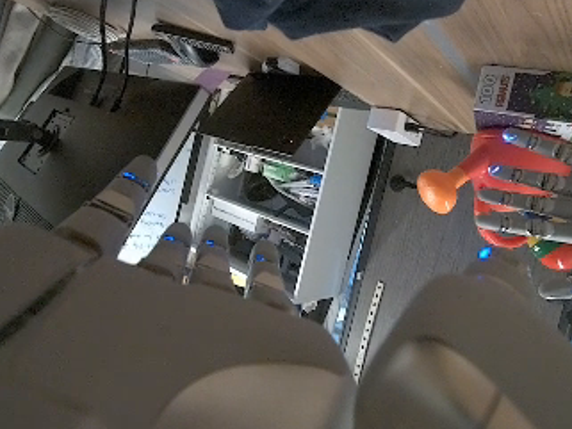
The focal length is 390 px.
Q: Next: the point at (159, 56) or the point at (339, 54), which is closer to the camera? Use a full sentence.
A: In the depth comparison of the point at (159, 56) and the point at (339, 54), the closer one is the point at (339, 54).
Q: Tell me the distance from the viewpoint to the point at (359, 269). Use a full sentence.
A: The distance from the camera to the point at (359, 269) is 2.32 m.
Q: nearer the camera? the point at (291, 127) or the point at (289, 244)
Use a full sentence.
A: Of the point at (291, 127) and the point at (289, 244), the lower depth value goes to the point at (291, 127).
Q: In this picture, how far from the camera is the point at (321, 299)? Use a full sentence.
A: Along the camera's viewing axis, the point at (321, 299) is 2.23 m out.
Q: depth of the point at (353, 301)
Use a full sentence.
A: The camera is separated from the point at (353, 301) by 2.35 m.
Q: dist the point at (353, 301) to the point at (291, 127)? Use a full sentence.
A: Measured in 3D, the distance from the point at (353, 301) to the point at (291, 127) is 1.74 m.
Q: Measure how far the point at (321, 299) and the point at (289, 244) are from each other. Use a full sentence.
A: The vector from the point at (321, 299) to the point at (289, 244) has a length of 0.34 m.
